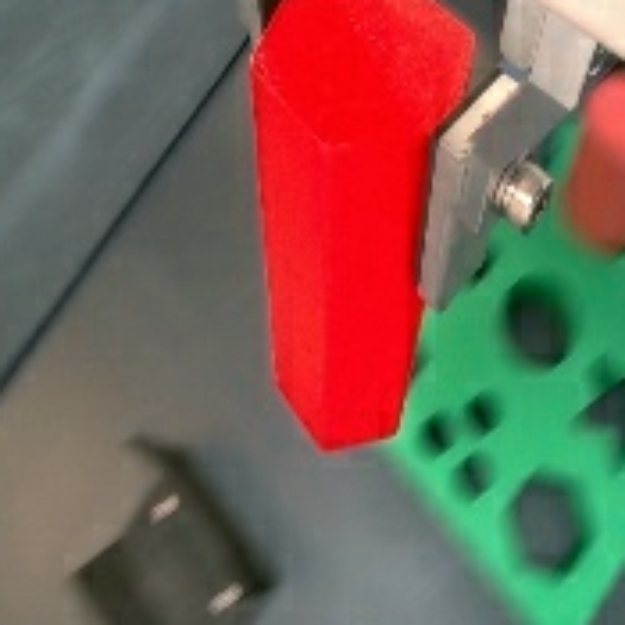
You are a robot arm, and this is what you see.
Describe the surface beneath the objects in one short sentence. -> The surface is a smooth, dark grey tabletop.
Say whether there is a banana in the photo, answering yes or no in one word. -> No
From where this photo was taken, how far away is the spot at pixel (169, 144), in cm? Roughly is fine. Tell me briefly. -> About 54 centimeters.
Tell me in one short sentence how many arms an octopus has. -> An octopus has eight arms.
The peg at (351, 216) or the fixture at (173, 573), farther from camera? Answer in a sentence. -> The fixture is farther.
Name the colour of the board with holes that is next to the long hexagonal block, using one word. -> Green
